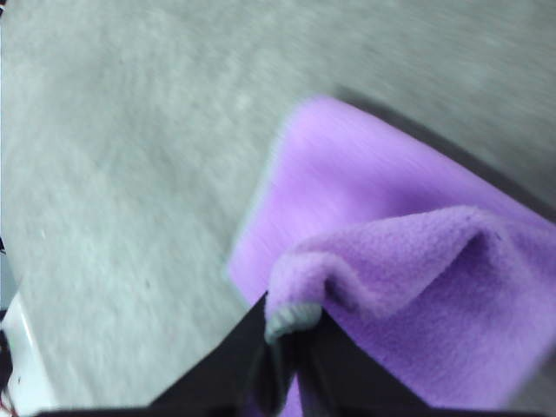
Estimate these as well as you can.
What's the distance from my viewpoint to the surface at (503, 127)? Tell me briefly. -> In this image, the depth of the surface at (503, 127) is roughly 5.7 inches.
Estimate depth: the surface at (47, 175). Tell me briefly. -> From the viewpoint of this photo, the surface at (47, 175) is 15.0 inches away.
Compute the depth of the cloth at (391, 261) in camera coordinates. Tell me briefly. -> The distance from the camera to the cloth at (391, 261) is 4.5 inches.
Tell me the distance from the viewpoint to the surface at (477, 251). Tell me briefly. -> The distance between the lens and the surface at (477, 251) is 5.0 inches.
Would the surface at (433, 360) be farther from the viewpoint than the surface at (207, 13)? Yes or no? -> no
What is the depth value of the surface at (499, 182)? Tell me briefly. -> The z-distance from the camera to the surface at (499, 182) is 5.7 inches.
